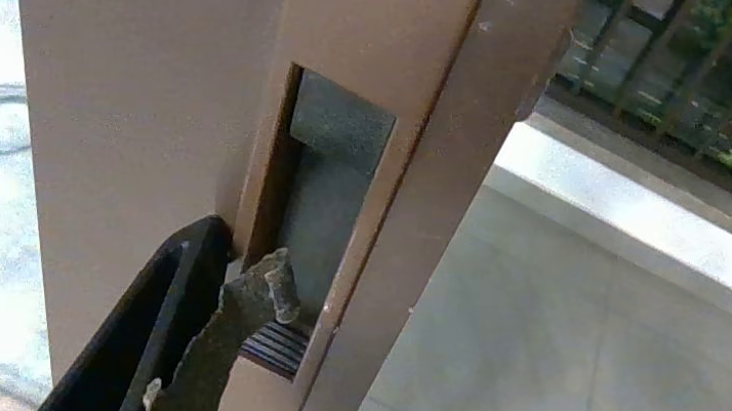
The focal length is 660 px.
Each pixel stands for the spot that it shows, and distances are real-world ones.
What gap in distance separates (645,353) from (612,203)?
1.545 feet

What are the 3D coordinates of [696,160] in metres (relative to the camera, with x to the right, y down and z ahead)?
(0.869, -0.122, 1.650)

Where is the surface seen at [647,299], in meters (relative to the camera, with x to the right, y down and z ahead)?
(0.738, 0.246, 1.642)

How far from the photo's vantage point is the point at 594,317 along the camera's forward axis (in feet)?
5.11

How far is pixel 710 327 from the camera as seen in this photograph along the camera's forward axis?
1626 millimetres

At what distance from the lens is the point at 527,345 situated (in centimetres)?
144.7

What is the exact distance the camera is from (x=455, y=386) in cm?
133.1

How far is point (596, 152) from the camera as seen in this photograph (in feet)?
5.71

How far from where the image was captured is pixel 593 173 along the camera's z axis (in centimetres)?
175.6

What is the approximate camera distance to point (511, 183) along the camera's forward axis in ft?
5.86

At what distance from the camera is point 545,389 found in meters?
1.38

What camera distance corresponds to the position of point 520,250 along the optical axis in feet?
5.38

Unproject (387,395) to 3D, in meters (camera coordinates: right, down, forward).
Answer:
(0.042, 0.375, 1.285)
